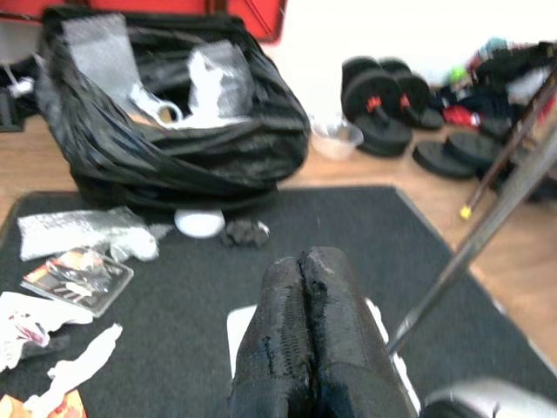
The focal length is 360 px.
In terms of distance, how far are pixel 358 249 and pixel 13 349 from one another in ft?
1.97

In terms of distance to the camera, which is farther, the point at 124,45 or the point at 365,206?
the point at 365,206

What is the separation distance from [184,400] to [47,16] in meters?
0.76

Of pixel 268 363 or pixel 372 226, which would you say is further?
pixel 372 226

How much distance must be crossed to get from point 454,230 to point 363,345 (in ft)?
3.05

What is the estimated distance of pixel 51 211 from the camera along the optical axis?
26.92 inches

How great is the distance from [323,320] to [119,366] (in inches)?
20.46

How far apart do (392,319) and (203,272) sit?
35.1 centimetres

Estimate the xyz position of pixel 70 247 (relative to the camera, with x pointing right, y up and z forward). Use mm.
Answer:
(-369, -68, 606)

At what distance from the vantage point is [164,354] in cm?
50.9

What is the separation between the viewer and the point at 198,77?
2.342 feet

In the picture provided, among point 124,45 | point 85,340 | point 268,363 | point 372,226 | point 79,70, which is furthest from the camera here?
point 372,226

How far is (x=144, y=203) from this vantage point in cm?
63.3

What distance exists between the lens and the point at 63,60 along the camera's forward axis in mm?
586

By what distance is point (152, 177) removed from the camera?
23.14 inches

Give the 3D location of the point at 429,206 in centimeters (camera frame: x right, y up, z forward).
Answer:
(39.2, 0.3, 94.8)

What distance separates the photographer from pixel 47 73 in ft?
1.90

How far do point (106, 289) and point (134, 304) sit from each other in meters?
0.05

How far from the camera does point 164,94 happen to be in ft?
2.54

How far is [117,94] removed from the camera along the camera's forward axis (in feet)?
2.26

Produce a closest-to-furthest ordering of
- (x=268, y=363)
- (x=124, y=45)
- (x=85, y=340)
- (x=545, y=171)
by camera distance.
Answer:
(x=268, y=363)
(x=545, y=171)
(x=85, y=340)
(x=124, y=45)

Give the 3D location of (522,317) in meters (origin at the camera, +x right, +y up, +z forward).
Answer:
(0.481, -0.220, 0.710)
